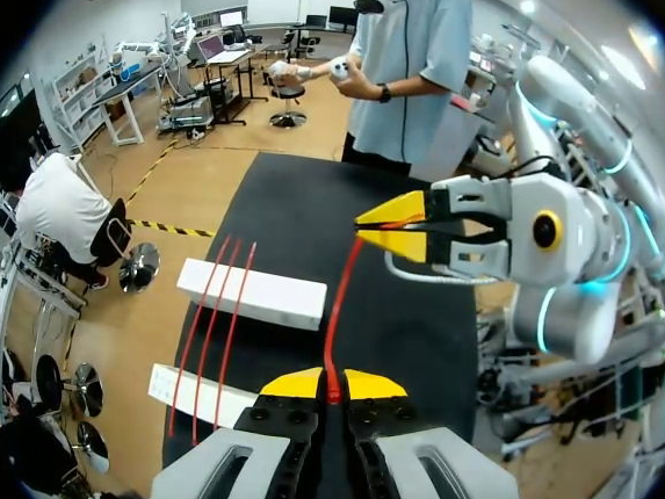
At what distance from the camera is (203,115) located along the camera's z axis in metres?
1.961

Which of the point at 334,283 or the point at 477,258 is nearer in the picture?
the point at 477,258

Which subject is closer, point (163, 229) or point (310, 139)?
point (163, 229)

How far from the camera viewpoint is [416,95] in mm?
560

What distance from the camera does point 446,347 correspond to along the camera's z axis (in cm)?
49.4

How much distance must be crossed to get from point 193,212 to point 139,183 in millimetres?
842

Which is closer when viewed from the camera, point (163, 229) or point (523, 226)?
point (523, 226)

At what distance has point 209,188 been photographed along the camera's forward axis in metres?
1.690

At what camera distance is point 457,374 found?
46.1 cm

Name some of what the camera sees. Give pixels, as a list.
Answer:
- tape [332, 315]

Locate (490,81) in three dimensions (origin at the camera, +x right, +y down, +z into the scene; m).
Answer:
(1.210, -1.343, 1.284)

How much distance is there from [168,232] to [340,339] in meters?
1.551

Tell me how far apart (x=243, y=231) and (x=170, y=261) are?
113.0cm

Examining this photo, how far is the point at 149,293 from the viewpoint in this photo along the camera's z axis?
1.228 meters

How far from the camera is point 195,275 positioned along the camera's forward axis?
1.331ft

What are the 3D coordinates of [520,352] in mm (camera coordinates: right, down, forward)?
(1045, 552, 979)

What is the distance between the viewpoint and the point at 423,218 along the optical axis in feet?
0.519

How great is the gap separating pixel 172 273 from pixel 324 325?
1289 millimetres
